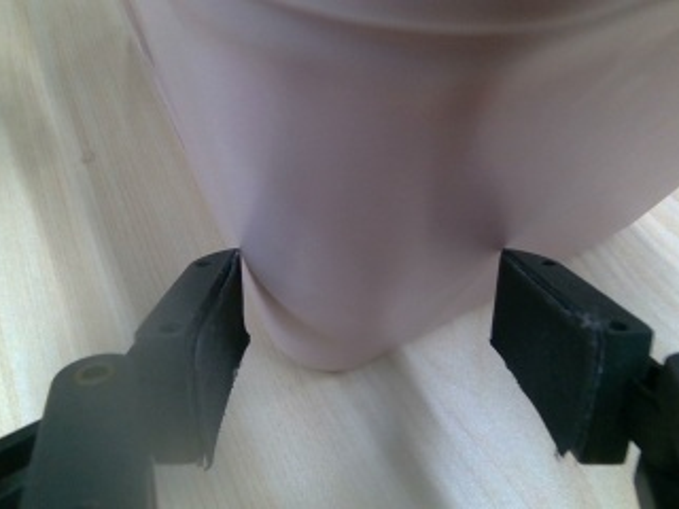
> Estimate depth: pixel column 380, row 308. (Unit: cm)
11.7 centimetres
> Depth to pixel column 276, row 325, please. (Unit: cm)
12.3 centimetres
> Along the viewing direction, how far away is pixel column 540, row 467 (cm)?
13.9 centimetres
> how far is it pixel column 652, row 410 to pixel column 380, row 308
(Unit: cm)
6.2 centimetres
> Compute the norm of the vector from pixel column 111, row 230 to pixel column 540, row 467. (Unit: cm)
16.5 centimetres
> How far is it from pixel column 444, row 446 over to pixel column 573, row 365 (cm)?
7.8 centimetres
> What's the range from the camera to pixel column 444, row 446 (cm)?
14.1 centimetres
